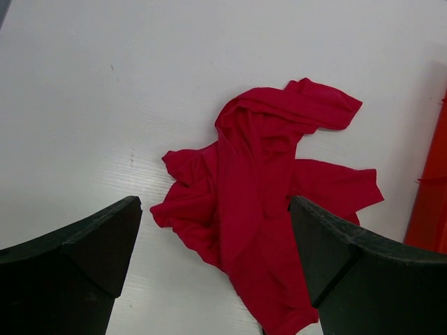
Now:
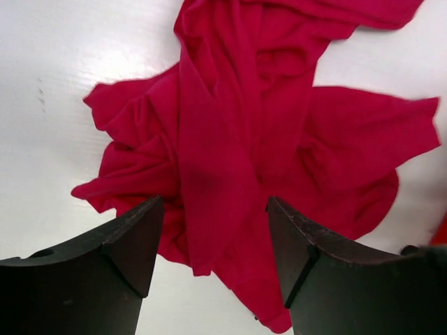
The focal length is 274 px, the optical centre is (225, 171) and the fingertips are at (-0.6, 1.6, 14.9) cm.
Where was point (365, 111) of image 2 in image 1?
[329, 174]
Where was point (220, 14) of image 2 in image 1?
[240, 117]
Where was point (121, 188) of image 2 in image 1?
[179, 210]
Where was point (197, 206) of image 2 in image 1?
[227, 219]
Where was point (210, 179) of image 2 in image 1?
[236, 203]
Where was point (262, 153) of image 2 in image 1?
[265, 196]
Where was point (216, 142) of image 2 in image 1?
[240, 182]
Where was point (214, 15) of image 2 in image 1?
[237, 118]
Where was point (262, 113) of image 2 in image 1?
[265, 172]
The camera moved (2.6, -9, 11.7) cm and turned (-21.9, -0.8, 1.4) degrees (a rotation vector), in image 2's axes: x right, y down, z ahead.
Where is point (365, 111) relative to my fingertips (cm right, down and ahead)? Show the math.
Same point in image 1: (329, 174)
Lens distortion: small
Without the rotation = (329, 174) rotated by (21.9, 0.8, -1.4) degrees = (340, 61)
Shift in y = 61 - 111 = -50 px
Pixels from centre = 61 - 171 = -110 px
Depth = (focal length * move down - pixels from centre * move ahead) / shift = (274 * (-9) - (-110) * 11.7) / (-50) = (-2466 - (-1287)) / (-50) = -1179 / (-50) = 23.6 cm
Right of the camera = (x - centre x) * depth / focal length = (365 - 225) * 23.6 / 274 = 12.1 cm
Down from the camera = (y - centre y) * depth / focal length = (111 - 171) * 23.6 / 274 = -5.2 cm
Offset = (right, down, depth) - fingertips = (12.1, -5.2, 23.6) - (-0.6, 1.6, 14.9) = (12.7, -6.8, 8.7) cm
Would the fingertips close on that exact spot? no
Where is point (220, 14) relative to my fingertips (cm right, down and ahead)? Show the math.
Same point in image 1: (240, 117)
Lens distortion: small
Without the rotation = (240, 117) rotated by (21.9, 0.8, -1.4) degrees = (244, -8)
Shift in x = 244 - 220 = 24 px
Pixels from centre = 244 - 225 = 19 px
Depth = (focal length * move right - pixels from centre * move ahead) / shift = (274 * 2.6 - 19 * 11.7) / 24 = (712.4 - 222.3) / 24 = 490.1 / 24 = 20.4 cm
Right of the camera = (x - centre x) * depth / focal length = (220 - 225) * 20.4 / 274 = -0.4 cm
Down from the camera = (y - centre y) * depth / focal length = (14 - 171) * 20.4 / 274 = -11.7 cm
Offset = (right, down, depth) - fingertips = (-0.4, -11.7, 20.4) - (-0.6, 1.6, 14.9) = (0.2, -13.3, 5.5) cm
Would the fingertips close on that exact spot? no
